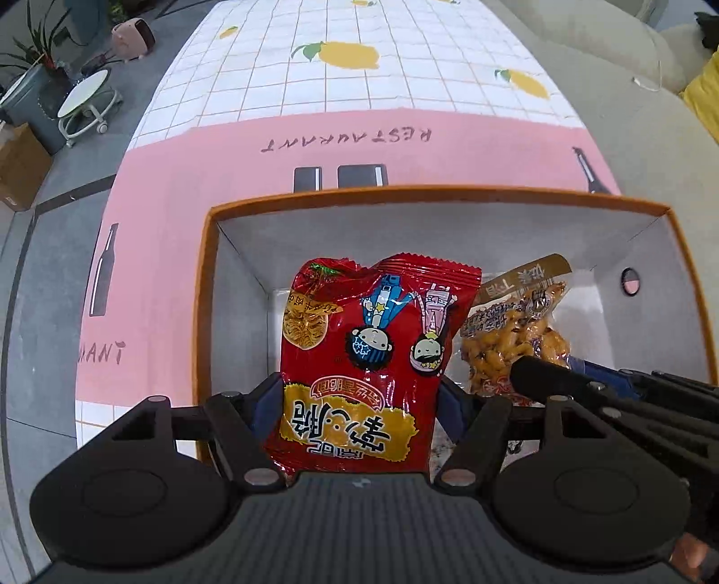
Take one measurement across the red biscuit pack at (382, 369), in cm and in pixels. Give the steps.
True span ≈ 6.5 cm
Edges: (281, 355), (439, 377)
Span in pixels = sqrt((439 - 281)^2 + (377 - 355)^2) = 160 px
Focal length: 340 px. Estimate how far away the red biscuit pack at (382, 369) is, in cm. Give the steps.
Distance from the camera = focal length * true span / span in pixels = 340 * 6.5 / 160 = 13.8 cm
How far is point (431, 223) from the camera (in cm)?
17.4
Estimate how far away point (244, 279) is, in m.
0.193
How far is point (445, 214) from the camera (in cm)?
16.6
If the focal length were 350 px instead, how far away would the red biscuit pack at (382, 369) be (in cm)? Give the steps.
Distance from the camera = focal length * true span / span in pixels = 350 * 6.5 / 160 = 14.2 cm
